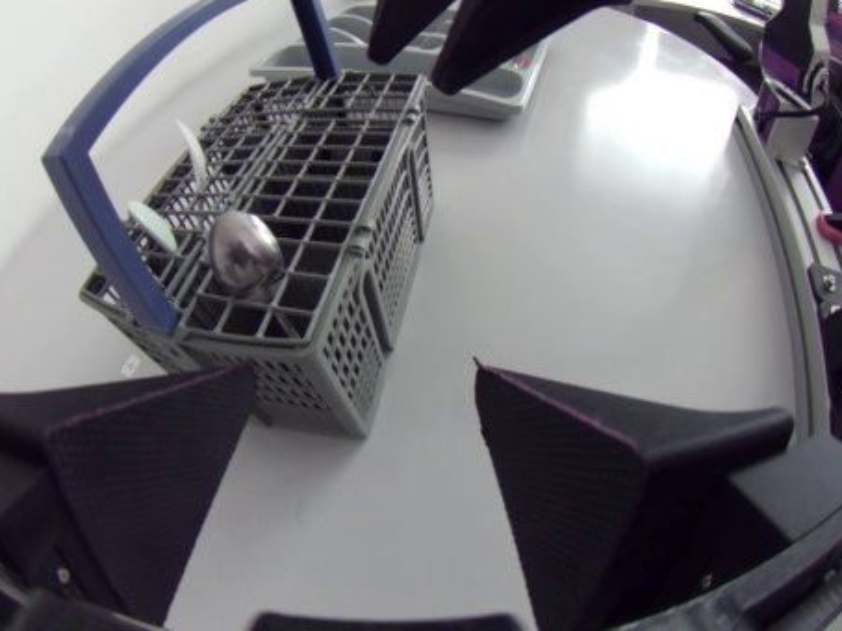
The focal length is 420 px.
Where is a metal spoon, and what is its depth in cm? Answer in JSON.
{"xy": [249, 251], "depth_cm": 14.9}
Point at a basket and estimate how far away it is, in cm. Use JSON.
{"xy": [290, 223], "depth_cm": 18.8}
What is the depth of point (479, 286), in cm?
29.6
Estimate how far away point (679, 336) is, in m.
0.241
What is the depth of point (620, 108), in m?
0.428
